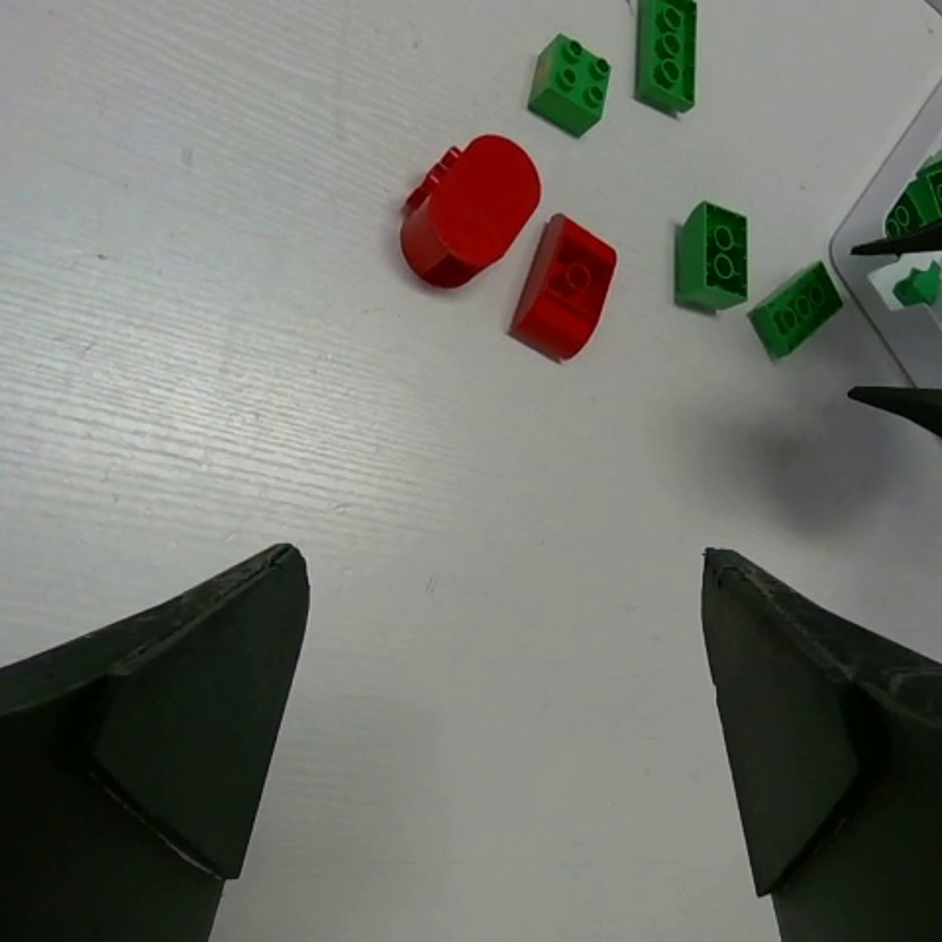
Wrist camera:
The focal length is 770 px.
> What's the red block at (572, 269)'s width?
roughly 0.036 meters
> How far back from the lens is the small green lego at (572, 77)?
roughly 0.360 meters
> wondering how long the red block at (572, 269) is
roughly 0.058 meters
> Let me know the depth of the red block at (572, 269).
roughly 0.353 meters
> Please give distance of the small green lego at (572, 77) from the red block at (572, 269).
roughly 0.093 meters
